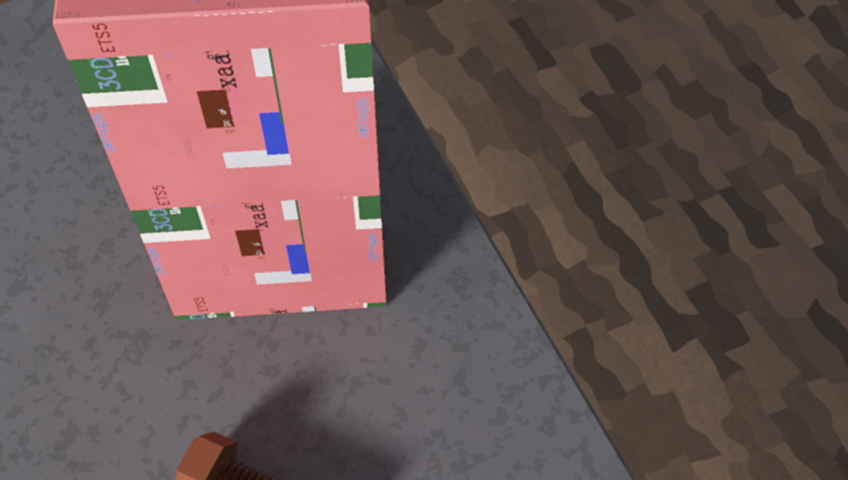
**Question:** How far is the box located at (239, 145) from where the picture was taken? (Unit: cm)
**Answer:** 35.6

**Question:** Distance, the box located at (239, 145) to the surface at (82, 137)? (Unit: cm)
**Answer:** 17.4

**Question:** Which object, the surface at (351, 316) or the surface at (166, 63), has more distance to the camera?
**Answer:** surface at (351, 316)

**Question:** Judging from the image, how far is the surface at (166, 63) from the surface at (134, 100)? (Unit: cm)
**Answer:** 2.0

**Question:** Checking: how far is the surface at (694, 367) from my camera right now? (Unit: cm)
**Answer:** 126.3

